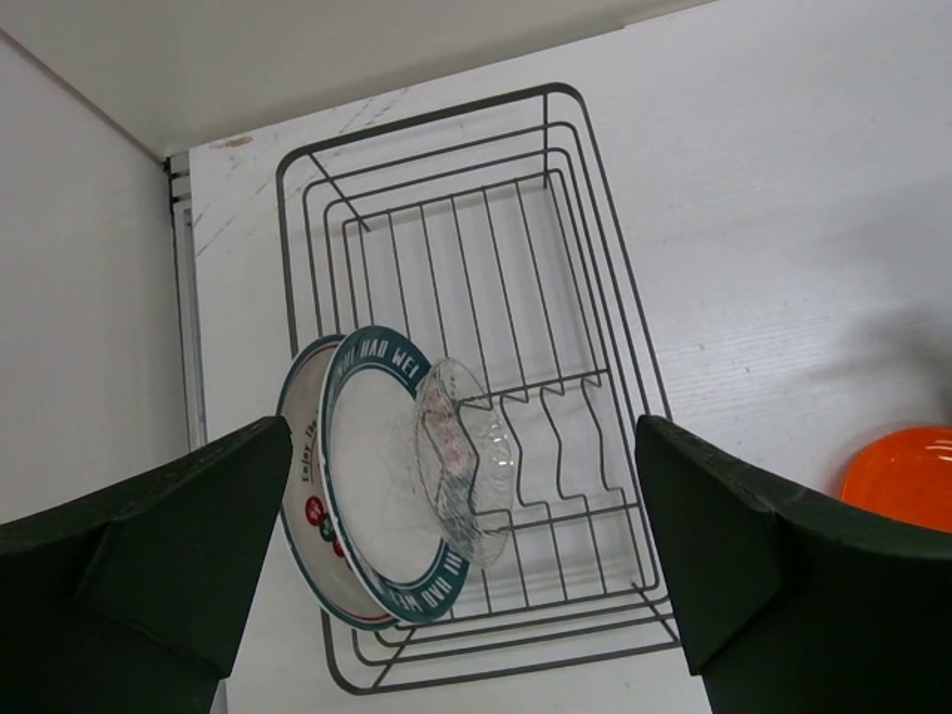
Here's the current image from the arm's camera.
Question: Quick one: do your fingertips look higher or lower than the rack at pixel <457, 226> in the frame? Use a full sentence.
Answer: In the frame, the fingertips appear lower than the rack at pixel <457, 226>.

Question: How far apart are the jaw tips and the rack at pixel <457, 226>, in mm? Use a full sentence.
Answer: The Euclidean distance from the gripper fingertips to the rack at pixel <457, 226> is 425 millimetres.

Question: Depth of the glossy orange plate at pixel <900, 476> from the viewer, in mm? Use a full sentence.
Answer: In this image, the depth of the glossy orange plate at pixel <900, 476> is roughly 443 millimetres.

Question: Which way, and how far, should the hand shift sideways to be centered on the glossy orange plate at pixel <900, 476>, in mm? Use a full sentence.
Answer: The TCP must translate sideways to align with the glossy orange plate at pixel <900, 476>, by 330 millimetres right.

